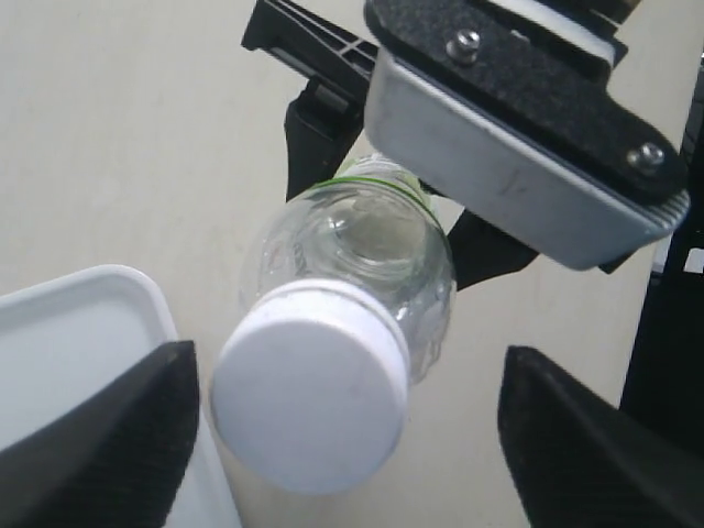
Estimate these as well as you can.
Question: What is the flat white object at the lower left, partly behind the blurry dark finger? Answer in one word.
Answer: Tray

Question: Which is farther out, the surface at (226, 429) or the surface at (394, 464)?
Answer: the surface at (394, 464)

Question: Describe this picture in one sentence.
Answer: A clear plastic bottle with a white cap points toward the camera beside a black and silver mechanical device, with a white tray on a pale surface at the left and two blurry dark gripper fingers in the foreground.

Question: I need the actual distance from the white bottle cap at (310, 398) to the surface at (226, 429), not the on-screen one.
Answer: approximately 18 mm

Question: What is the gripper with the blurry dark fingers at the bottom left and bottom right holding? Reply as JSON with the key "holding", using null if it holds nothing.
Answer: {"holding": null}

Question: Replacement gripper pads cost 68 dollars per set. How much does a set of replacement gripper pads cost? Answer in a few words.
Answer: 68 dollars

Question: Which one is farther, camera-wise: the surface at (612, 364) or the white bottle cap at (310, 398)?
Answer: the surface at (612, 364)

